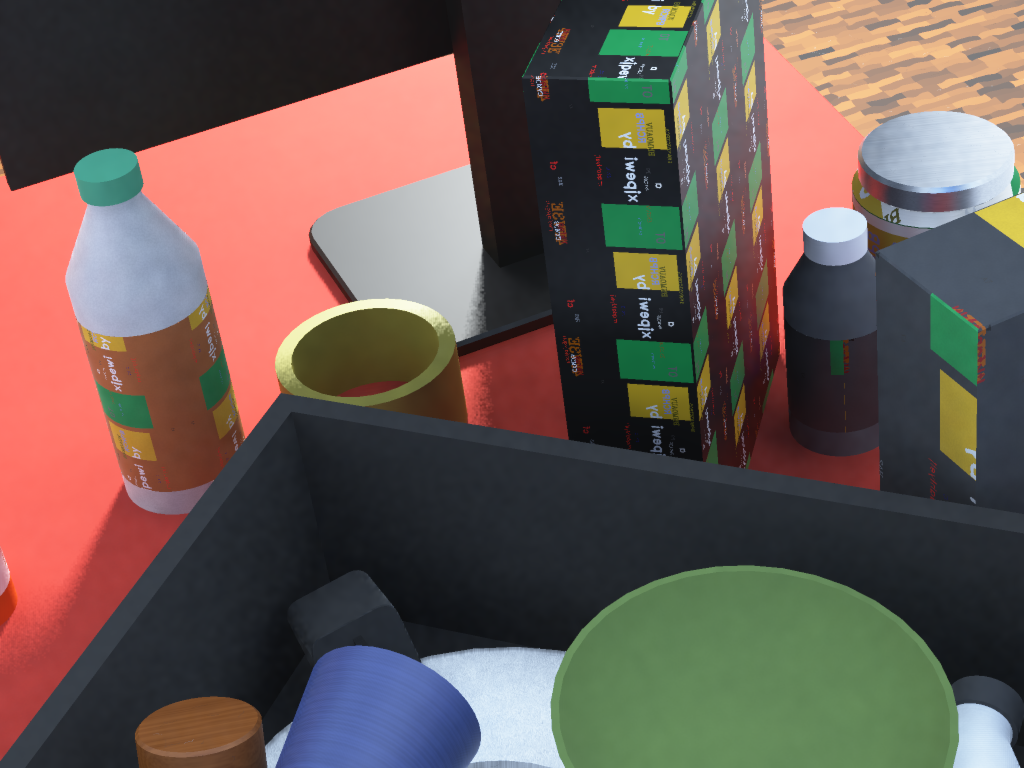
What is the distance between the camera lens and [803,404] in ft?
3.47

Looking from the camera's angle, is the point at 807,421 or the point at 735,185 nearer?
the point at 735,185

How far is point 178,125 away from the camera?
1.12 m

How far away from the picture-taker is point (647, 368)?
92.6 cm

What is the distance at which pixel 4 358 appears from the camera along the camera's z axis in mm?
1219

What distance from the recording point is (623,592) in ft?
3.06

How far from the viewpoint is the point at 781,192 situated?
1261 millimetres

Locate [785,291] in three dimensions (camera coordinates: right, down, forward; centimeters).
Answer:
(13.1, -4.4, 103.5)

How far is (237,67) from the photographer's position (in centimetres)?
111.3

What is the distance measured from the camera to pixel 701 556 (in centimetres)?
90.3

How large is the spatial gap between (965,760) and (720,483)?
157 millimetres

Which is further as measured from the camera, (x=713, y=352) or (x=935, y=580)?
(x=713, y=352)

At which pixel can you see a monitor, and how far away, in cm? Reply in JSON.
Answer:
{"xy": [285, 57], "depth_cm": 112.1}

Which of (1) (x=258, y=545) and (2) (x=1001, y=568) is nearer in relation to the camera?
(2) (x=1001, y=568)

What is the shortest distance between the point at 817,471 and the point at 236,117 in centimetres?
35.2

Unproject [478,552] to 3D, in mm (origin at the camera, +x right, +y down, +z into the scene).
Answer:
(-15, 74, 954)

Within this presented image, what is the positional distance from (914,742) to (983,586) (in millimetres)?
93

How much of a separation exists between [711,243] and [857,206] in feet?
0.61
